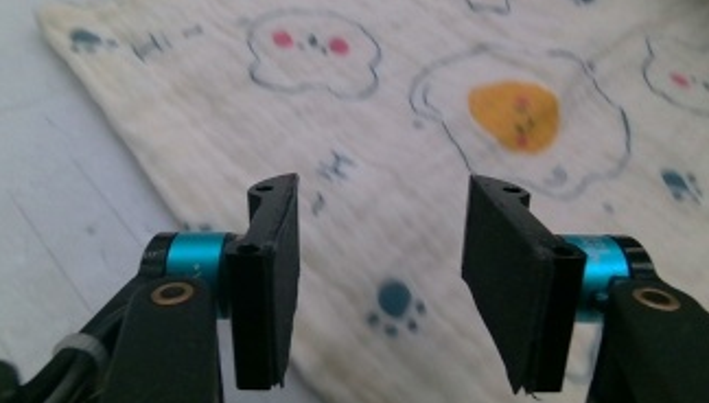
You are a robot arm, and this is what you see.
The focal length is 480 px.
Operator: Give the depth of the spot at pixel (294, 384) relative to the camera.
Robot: ~12.1 cm.
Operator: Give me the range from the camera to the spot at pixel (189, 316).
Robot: ~6.3 cm.
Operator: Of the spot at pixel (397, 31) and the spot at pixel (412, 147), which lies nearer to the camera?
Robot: The spot at pixel (412, 147).
